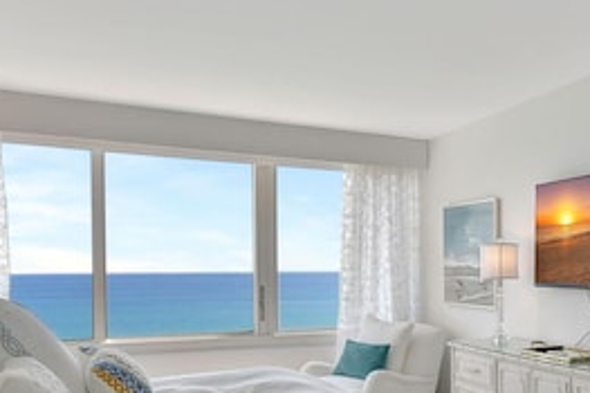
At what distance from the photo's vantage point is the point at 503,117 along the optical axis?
4.43 meters

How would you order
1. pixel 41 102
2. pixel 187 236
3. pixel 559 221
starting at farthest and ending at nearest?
pixel 187 236, pixel 41 102, pixel 559 221

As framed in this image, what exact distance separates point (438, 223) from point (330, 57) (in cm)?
219

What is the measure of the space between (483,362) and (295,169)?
240cm

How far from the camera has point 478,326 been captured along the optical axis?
15.1 ft

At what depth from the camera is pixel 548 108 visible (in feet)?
12.9

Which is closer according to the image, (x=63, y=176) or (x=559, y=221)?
(x=559, y=221)

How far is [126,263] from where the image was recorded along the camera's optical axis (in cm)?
498

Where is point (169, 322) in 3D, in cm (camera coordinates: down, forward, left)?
(109, 580, 100)

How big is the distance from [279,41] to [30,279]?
2.69 metres

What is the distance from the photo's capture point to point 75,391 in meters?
2.48

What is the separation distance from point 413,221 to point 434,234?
0.82 feet

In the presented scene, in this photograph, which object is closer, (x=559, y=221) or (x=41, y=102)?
(x=559, y=221)

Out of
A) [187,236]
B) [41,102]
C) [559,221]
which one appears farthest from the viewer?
[187,236]

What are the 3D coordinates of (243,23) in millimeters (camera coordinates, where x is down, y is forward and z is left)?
(-795, 3159, 198)

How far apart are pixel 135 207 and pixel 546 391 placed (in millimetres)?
3206

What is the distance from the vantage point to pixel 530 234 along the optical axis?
4.02 m

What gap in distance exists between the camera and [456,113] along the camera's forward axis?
15.1 ft

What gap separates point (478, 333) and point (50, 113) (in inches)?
131

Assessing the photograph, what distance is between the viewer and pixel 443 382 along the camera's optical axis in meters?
4.98

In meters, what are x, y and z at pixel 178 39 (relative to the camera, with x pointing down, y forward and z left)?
(-0.77, 3.45, 0.53)

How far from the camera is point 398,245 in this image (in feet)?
17.8

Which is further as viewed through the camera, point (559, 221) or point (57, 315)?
point (57, 315)
